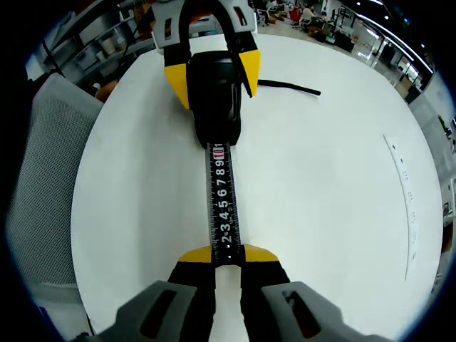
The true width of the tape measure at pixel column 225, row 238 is 2.3 centimetres.
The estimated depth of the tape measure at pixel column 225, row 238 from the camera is 11.5 centimetres.
